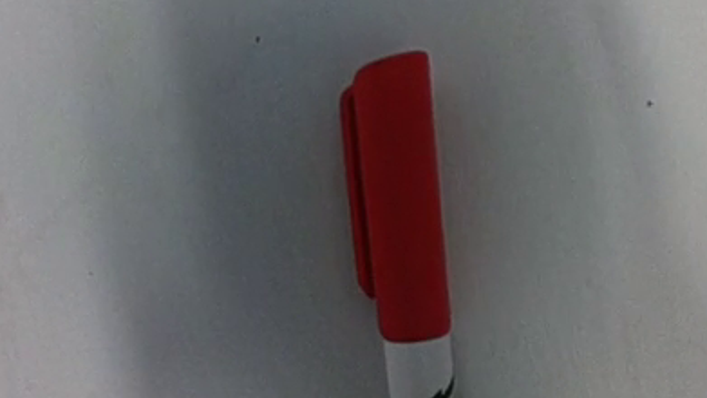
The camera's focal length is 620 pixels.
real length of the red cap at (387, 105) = 1.6 in.
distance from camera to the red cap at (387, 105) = 3.4 in.
